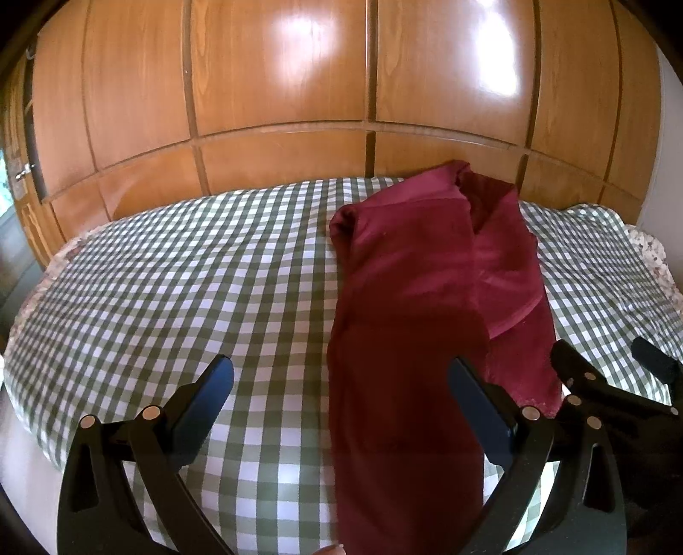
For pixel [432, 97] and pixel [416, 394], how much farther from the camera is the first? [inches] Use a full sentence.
Pixel [432, 97] sits deeper in the scene than pixel [416, 394], by 9.7 inches.
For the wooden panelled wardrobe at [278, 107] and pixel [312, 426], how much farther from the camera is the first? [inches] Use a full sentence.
The wooden panelled wardrobe at [278, 107] sits deeper in the scene than pixel [312, 426], by 9.6 inches.
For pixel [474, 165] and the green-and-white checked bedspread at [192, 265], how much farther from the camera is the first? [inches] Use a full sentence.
Pixel [474, 165] sits deeper in the scene than the green-and-white checked bedspread at [192, 265], by 7.9 inches.
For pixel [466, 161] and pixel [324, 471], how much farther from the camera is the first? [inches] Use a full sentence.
Pixel [466, 161] sits deeper in the scene than pixel [324, 471], by 14.2 inches.
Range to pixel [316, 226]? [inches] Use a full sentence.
Along the camera's viewing axis, pixel [316, 226] is 14.6 inches out.
